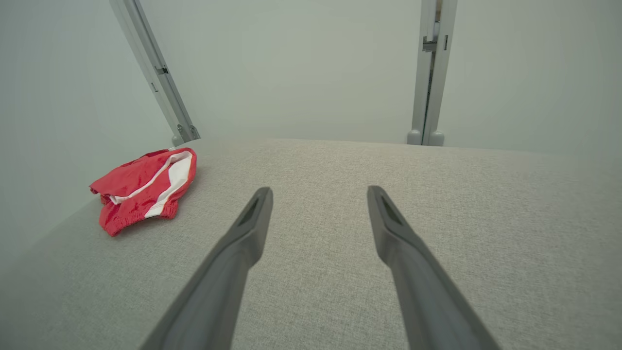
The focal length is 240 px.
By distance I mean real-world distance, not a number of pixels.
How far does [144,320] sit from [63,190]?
723 millimetres

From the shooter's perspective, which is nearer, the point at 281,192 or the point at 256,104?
the point at 281,192

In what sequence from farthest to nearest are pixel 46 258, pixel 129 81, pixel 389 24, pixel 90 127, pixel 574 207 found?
pixel 129 81
pixel 90 127
pixel 389 24
pixel 46 258
pixel 574 207

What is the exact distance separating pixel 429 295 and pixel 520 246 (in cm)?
25.6

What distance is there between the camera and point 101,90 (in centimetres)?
75.0

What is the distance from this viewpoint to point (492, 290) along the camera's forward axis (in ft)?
0.680

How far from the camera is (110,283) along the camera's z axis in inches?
11.34

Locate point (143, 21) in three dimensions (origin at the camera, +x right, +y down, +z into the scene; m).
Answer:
(-0.630, -0.571, 0.864)

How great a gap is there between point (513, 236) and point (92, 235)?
1.887ft

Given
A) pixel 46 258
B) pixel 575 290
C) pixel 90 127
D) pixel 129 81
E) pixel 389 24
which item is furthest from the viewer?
pixel 129 81

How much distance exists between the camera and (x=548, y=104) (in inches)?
22.86

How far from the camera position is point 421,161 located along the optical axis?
0.387m

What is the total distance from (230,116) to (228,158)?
0.595m

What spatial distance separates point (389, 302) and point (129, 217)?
365 mm

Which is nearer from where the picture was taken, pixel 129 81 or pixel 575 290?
pixel 575 290

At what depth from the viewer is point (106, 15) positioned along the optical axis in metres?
0.733

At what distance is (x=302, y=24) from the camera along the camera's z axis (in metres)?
0.705

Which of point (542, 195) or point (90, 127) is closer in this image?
point (542, 195)

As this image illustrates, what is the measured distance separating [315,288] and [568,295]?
0.222m

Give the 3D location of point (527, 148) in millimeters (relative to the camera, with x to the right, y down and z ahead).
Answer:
(610, -72, 656)

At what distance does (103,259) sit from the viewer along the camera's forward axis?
321mm

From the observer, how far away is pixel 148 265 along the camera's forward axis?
0.975ft

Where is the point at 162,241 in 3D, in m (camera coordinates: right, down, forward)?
(-0.206, 0.094, 0.324)
